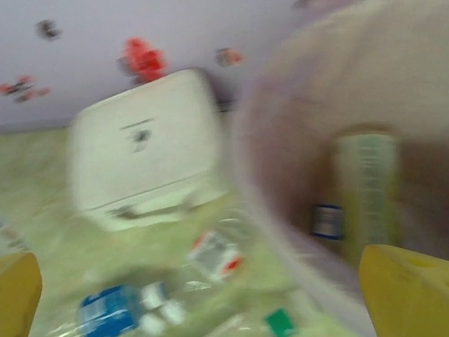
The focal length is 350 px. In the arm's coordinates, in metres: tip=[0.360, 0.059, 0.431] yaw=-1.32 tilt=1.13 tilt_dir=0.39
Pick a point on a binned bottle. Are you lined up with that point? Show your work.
Binned bottle: pixel (364, 183)
Where the gripper would land, going straight down: below the image
Gap right in the image ≈ 0.102 m
Gap up in the image ≈ 0.158 m
Image right, in the arm's axes = (cos(yaw), sin(yaw)) = (cos(-1.32), sin(-1.32)) = (0.248, -0.969)
Image up, in the arm's axes = (-sin(yaw), cos(yaw)) = (0.969, 0.248)
Move = gap right · image right + gap up · image up = 0.102 · (0.248, -0.969) + 0.158 · (0.969, 0.248) = (0.178, -0.060) m
New position = tip + move = (0.360, 0.059) + (0.178, -0.060) = (0.538, -0.001) m
Distance to move = √(0.178² + (-0.060)²) = 0.188 m
Lined up (within 0.02 m)? 0.188 ≥ 0.02, so no
